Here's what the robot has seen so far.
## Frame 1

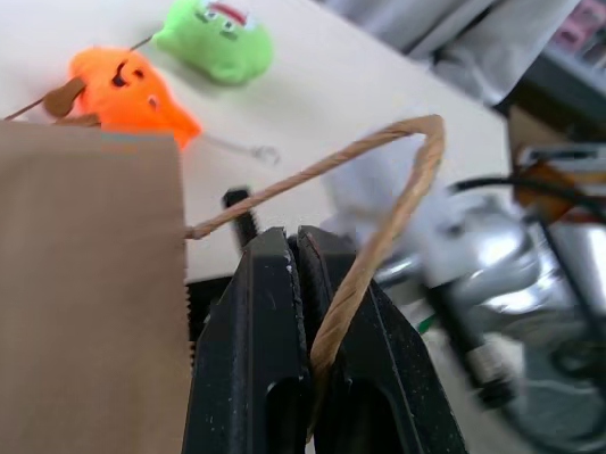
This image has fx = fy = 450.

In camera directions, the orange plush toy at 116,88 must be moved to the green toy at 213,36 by 2 inches to the right, 3 inches up and 4 inches forward.
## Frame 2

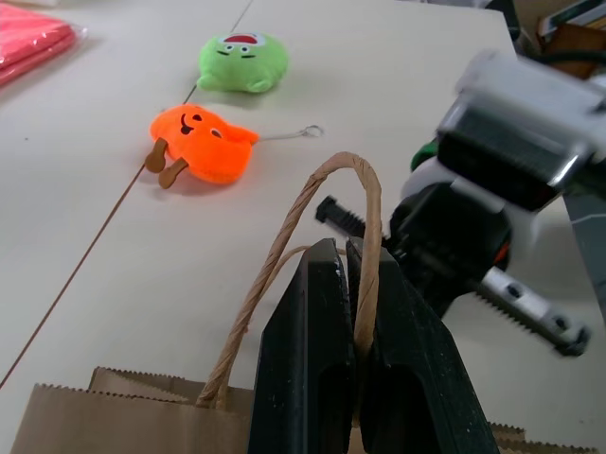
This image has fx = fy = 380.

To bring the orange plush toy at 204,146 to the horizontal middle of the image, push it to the right.
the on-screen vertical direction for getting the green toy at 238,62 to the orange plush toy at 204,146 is down
